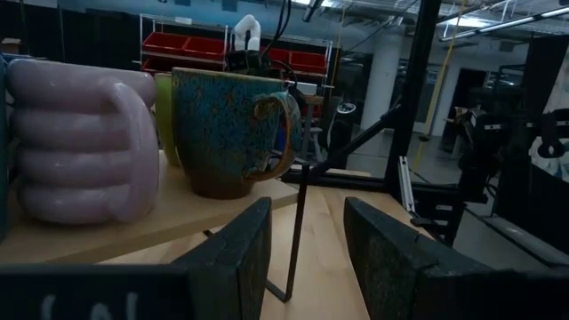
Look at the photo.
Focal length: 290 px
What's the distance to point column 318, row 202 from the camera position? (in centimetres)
68.2 cm.
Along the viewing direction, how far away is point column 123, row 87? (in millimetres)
Close to 168 mm.
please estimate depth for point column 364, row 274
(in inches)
3.4 in or so.
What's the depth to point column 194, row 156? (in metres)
Roughly 0.246 m from the viewpoint.
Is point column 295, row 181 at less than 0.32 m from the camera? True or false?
false
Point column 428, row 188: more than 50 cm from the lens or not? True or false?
true
